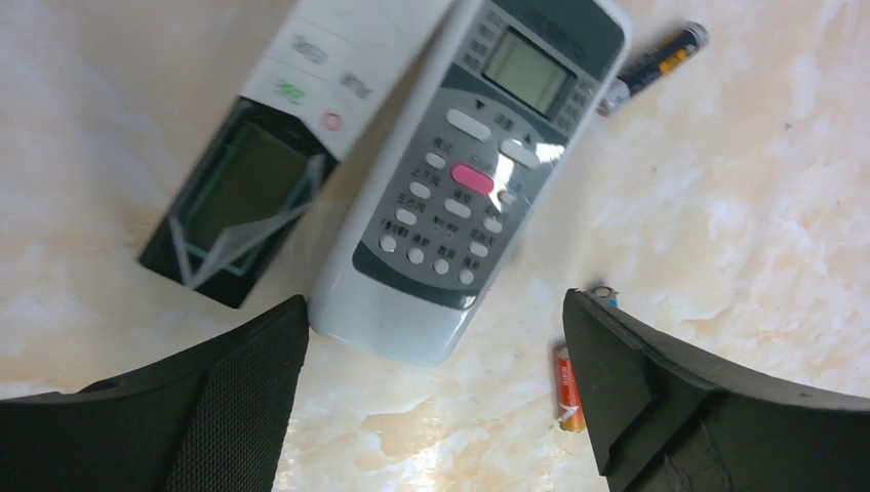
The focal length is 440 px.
The white remote control at (x=526, y=56): left or right of the hand?
right
Say whether the arm needs to shift left or right to align with the battery at (x=571, y=420).
right
What's the along-axis gap between the gripper tips and the white remote control at (x=526, y=56) (centimeters)?
4.1 cm
How far off is the battery at (x=571, y=420) from whoever took this picture (centimeters)?
19.7 cm
